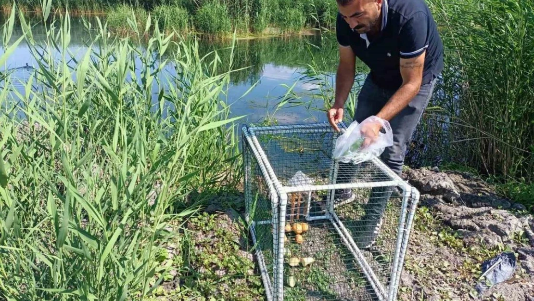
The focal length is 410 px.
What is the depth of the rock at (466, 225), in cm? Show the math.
Endpoints: (448, 223), (478, 225)
Physical span ≈ 18.4 cm
Span in pixels = √((478 − 448)² + (225 − 223)²) = 30 px
Depth = focal length × physical span ÷ span in pixels = 410 × 18.4 ÷ 30 = 251.5 cm
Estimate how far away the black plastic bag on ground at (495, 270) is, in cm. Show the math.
Endpoints: (475, 285), (516, 264)
Physical span ≈ 23.6 cm
Span in pixels = √((516 − 475)² + (285 − 264)²) = 46 px
Depth = focal length × physical span ÷ span in pixels = 410 × 23.6 ÷ 46 = 210.3 cm
